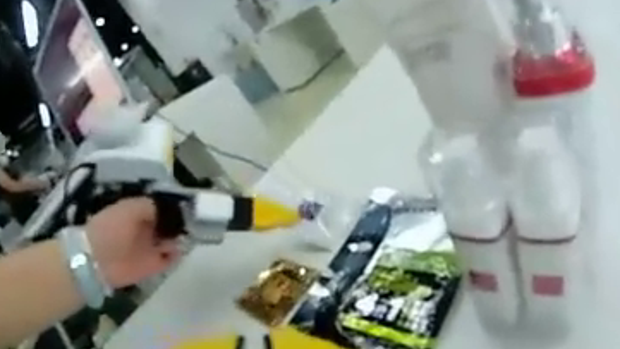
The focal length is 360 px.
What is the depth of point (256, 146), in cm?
227.2
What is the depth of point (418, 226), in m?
0.261
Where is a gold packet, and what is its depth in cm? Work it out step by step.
Pixel: (275, 293)
Edge pixels: (254, 319), (297, 263)
Apparent size = √((297 - 254)² + (319 - 263)²) = 71 px
Actual size ≈ 6.4 cm
Distance from the camera = focal length · actual size / apparent size = 360 · 6.4 / 71 = 32.5 cm
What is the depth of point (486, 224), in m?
0.118
